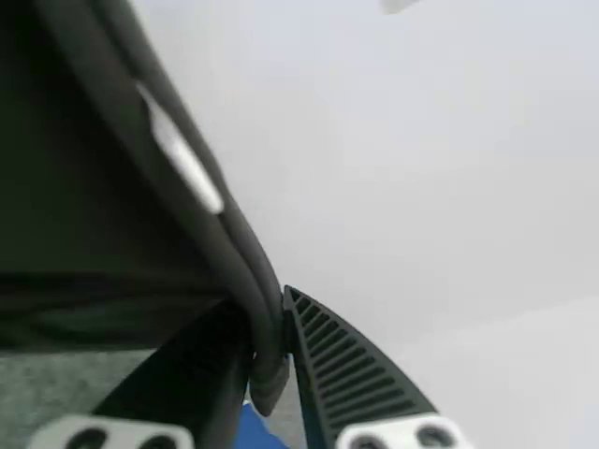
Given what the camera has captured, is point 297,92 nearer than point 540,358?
Yes

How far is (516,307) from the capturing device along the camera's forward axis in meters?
0.589

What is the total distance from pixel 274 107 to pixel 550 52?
29.9 cm

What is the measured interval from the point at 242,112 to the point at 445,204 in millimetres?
282

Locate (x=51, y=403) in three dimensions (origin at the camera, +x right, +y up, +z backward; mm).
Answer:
(-207, -144, -340)

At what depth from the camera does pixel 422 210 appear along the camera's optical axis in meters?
0.560

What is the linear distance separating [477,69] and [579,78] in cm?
10.3

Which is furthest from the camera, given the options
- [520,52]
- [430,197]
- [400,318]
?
[400,318]

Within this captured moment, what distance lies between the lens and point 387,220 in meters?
0.577

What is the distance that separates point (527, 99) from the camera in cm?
46.1

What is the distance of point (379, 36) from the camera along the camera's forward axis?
448 mm

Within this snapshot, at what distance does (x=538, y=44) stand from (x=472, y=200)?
0.187 metres

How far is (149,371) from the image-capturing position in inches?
3.58

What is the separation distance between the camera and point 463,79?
18.43 inches

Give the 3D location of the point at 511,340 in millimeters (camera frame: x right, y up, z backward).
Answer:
(296, -168, -617)

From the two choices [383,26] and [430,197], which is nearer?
[383,26]

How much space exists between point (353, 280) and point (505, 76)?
33.4cm

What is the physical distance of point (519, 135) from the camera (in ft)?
1.578

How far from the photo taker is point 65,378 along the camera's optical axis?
35.7cm

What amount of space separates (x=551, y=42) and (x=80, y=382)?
55.1 centimetres

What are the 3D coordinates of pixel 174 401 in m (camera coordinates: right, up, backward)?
(-0.026, -0.034, -0.082)

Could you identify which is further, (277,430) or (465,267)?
(465,267)

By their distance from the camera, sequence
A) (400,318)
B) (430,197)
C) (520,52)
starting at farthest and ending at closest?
(400,318), (430,197), (520,52)
